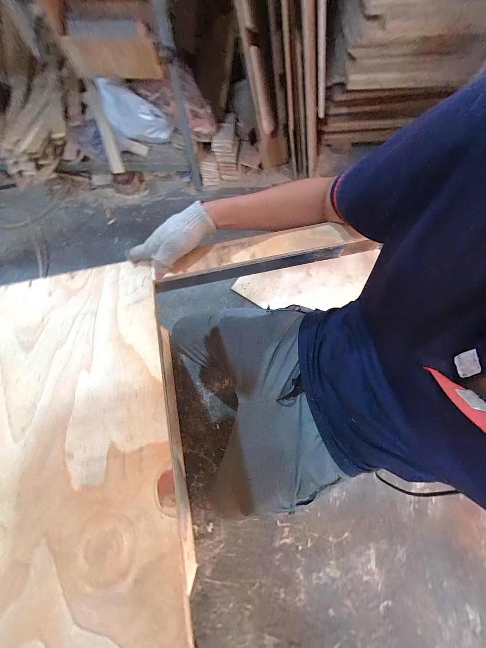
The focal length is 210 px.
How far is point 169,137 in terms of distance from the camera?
2.745 ft

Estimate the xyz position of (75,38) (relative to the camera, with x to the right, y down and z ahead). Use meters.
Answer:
(-0.426, -0.725, 0.537)

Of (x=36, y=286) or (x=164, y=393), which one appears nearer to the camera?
(x=164, y=393)

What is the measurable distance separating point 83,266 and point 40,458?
82.2cm

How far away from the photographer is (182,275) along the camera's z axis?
36.4 centimetres

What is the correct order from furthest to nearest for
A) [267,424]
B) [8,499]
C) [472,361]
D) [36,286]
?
[267,424] → [36,286] → [8,499] → [472,361]

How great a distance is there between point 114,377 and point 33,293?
0.687 feet

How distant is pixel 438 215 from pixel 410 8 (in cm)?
86.5

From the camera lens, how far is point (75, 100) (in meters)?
0.820

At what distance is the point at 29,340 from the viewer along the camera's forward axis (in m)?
0.329

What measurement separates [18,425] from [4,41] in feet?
4.846

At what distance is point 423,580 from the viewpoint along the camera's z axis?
0.565 meters

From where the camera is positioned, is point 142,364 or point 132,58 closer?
point 142,364

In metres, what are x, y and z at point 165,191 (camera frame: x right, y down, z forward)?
(-0.360, -0.615, 0.983)

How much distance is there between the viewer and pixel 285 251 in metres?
0.368

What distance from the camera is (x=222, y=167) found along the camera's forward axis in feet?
3.098

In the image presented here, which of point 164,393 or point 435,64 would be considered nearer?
point 164,393

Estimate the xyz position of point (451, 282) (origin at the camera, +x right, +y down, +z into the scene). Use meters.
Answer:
(0.185, -0.037, 0.188)

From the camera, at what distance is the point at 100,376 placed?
31.1 centimetres

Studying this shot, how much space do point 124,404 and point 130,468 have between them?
0.080m

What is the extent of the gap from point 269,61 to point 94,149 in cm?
67.2

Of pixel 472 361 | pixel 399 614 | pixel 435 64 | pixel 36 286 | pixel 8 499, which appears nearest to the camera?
pixel 472 361

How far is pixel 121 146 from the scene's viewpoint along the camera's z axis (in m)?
0.832
